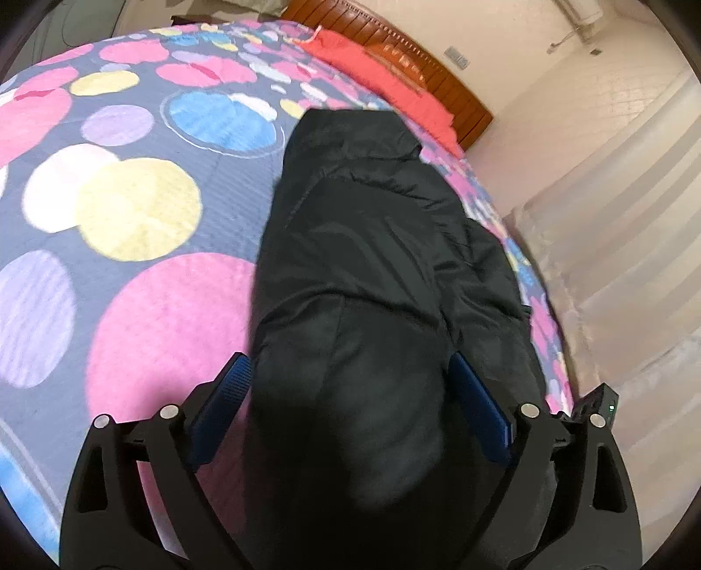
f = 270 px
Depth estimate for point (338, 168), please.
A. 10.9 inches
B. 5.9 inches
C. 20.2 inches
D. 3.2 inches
B
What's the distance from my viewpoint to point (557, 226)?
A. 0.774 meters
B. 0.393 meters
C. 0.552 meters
A
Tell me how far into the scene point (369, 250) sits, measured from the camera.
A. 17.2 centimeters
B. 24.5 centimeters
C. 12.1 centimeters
C
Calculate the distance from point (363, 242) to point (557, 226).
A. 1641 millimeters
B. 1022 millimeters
B
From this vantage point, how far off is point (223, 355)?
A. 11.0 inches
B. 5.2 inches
B
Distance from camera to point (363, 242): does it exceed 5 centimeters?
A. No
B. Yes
B
